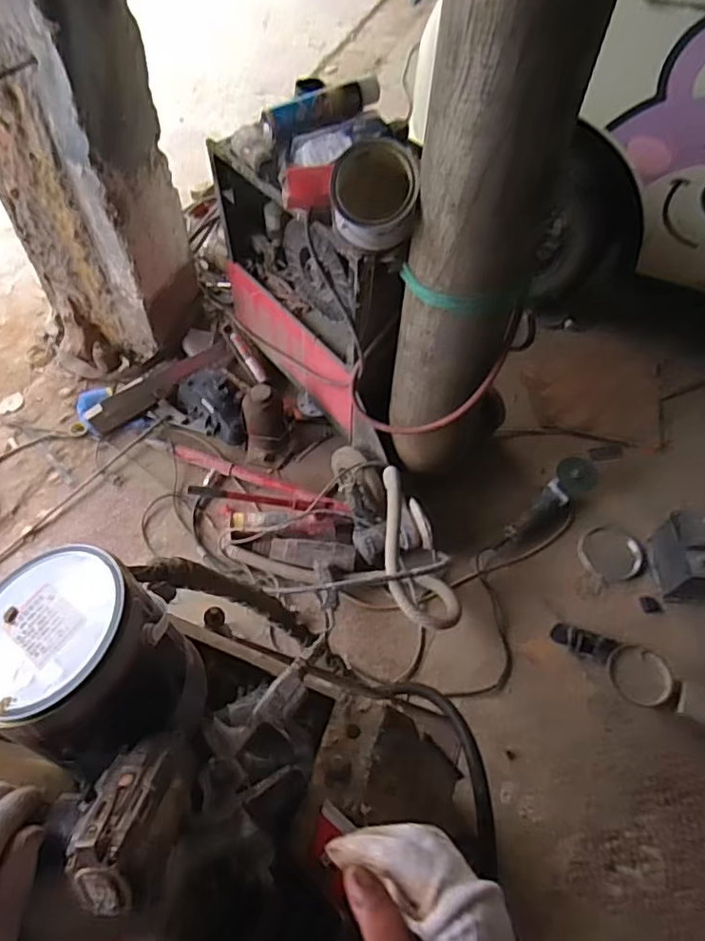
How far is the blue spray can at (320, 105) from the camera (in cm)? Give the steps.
Opposite edges: (269, 126), (380, 87)
True size: about 27.2 cm
Size in the image = sqrt((380 - 269)^2 + (126 - 87)^2) = 118 px
Focal length: about 590 px
Distance from the camera = focal length * true size / size in the image = 590 * 27.2 / 118 = 136.0 cm
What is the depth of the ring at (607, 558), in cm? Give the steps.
Opposite edges: (577, 554), (645, 554)
True size: about 17.4 cm
Size in the image = 645 - 577 = 68 px
Distance from the camera = focal length * true size / size in the image = 590 * 17.4 / 68 = 151.0 cm
